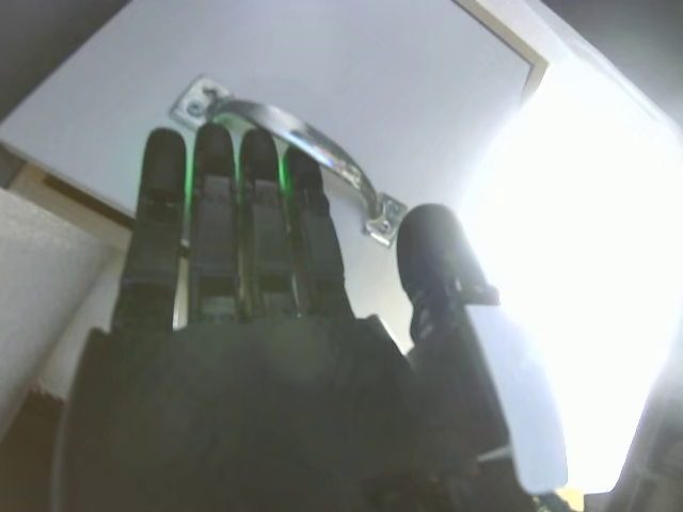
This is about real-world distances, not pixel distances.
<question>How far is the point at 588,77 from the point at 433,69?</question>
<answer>The distance is about 385 millimetres.</answer>
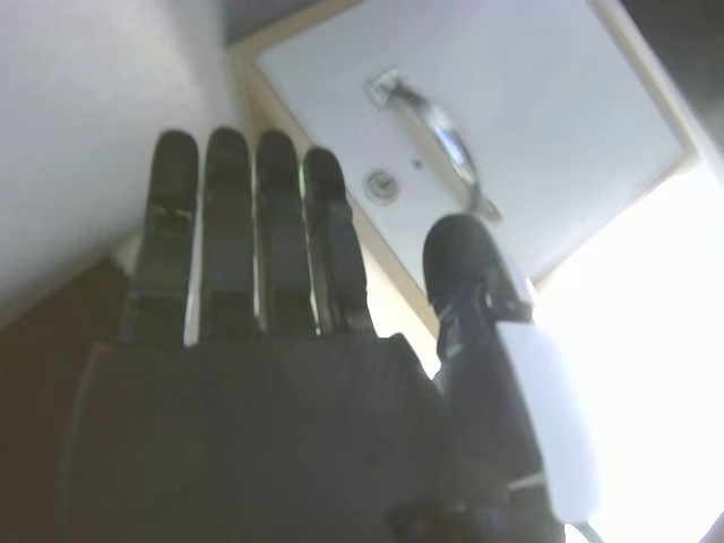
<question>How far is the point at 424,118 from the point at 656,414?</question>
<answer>The distance is about 481 millimetres.</answer>
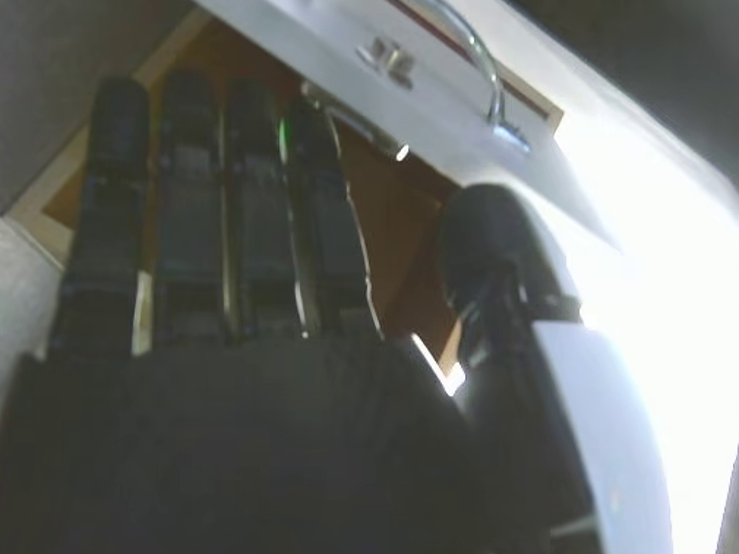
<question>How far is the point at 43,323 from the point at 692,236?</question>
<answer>The distance is about 738 millimetres.</answer>
